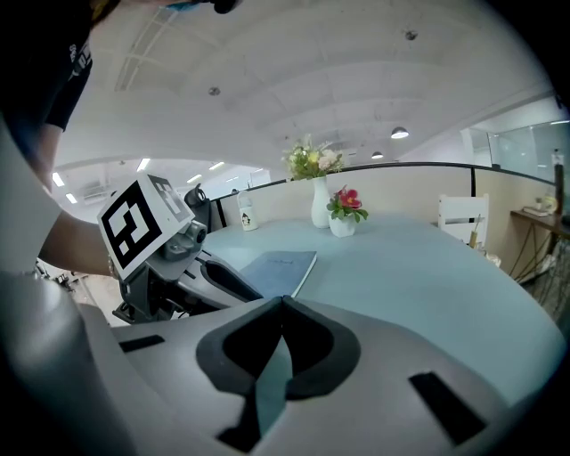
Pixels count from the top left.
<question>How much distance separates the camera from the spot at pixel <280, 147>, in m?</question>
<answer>Somewhere near 4.500 m.</answer>
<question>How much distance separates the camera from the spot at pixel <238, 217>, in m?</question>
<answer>Somewhere near 1.014 m.</answer>
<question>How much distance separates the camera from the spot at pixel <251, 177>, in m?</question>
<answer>Somewhere near 5.254 m.</answer>
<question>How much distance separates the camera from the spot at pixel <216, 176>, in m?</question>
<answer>Somewhere near 4.961 m.</answer>
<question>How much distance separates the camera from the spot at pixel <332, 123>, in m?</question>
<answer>Somewhere near 3.684 m.</answer>
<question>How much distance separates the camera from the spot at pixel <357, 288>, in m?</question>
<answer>Somewhere near 0.186 m.</answer>
